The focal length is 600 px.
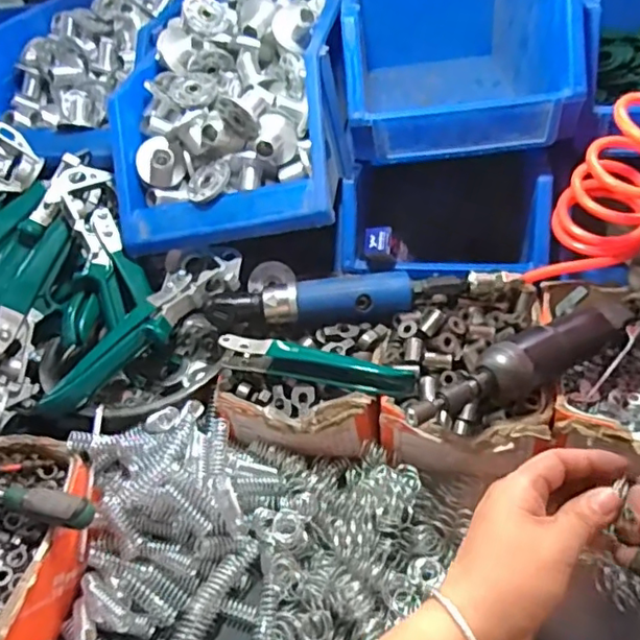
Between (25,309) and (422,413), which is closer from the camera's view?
(422,413)

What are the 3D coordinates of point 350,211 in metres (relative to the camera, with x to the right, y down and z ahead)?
(0.030, -0.108, 0.594)

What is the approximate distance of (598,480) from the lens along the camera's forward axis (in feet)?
1.19

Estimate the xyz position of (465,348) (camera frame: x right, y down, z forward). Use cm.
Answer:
(11.9, 2.3, 49.1)

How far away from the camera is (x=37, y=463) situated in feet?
1.51

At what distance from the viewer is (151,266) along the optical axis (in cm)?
60.3

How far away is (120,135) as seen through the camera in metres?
0.54

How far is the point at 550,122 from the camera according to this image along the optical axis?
1.669 feet

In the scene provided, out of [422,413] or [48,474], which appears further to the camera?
[48,474]

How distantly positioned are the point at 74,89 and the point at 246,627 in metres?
0.59

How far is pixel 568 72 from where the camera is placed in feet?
1.63

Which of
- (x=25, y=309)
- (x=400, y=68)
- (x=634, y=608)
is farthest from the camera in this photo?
(x=400, y=68)

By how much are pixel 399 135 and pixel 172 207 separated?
21.5cm

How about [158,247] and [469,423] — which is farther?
[158,247]

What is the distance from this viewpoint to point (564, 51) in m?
0.50

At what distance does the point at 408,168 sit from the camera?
69.7cm

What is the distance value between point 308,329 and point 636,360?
0.900 feet

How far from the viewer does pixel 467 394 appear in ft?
1.37

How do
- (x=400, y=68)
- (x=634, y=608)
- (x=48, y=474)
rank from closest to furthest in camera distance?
1. (x=634, y=608)
2. (x=48, y=474)
3. (x=400, y=68)

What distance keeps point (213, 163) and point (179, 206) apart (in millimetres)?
52

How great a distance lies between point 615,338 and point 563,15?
272 mm

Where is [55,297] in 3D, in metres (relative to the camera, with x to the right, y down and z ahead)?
(-0.250, -0.022, 0.563)

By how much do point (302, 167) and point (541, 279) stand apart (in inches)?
9.23
